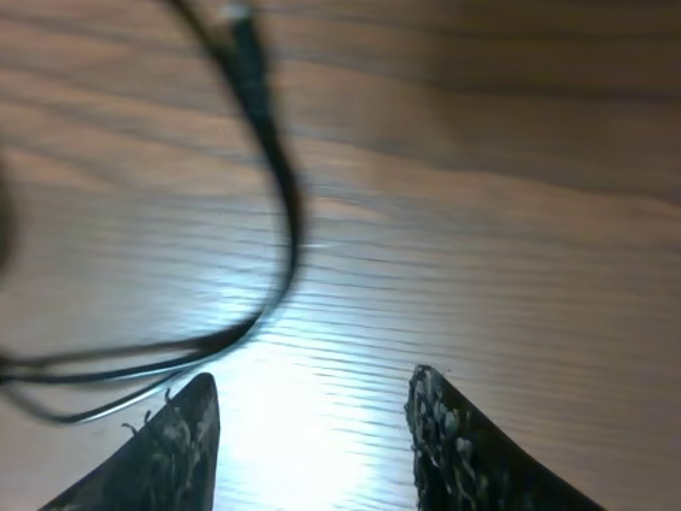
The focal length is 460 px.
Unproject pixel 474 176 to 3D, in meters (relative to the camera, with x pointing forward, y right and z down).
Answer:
(0.161, 0.045, -0.027)

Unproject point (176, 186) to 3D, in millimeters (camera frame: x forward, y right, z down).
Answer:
(171, -63, -26)

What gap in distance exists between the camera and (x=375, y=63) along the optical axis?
0.155m

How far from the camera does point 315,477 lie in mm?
196

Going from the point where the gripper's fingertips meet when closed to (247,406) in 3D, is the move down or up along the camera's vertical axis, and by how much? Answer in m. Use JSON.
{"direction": "down", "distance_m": 0.029}

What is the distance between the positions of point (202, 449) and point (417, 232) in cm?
11.0

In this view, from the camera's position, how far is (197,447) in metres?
0.077

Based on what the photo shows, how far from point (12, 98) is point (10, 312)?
0.091 meters

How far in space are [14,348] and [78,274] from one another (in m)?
0.052

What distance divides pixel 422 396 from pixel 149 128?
0.137 m

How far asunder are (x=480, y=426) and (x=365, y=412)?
12.0 centimetres

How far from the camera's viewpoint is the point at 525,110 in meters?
0.155

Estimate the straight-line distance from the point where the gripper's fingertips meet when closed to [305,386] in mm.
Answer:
94

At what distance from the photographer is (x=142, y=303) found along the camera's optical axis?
18.4 centimetres

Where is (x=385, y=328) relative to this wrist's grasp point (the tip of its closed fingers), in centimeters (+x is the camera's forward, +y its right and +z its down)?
(8.3, 2.4, -0.7)

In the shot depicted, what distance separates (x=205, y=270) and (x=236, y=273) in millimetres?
13

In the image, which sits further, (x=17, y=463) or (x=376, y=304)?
(x=17, y=463)

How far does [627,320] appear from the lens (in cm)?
16.9

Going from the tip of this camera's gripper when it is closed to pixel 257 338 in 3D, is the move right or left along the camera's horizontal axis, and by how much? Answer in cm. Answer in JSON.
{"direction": "left", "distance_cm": 2.6}

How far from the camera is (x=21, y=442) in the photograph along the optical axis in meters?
0.207

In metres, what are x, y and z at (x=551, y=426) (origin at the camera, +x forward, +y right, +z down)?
(0.181, 0.080, 0.065)

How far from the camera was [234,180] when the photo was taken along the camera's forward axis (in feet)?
0.553

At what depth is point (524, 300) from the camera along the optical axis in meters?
0.170

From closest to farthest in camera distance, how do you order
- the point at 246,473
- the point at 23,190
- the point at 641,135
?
the point at 641,135 < the point at 23,190 < the point at 246,473

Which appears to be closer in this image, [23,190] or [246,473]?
[23,190]

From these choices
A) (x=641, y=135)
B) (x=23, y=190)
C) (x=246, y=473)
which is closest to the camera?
(x=641, y=135)
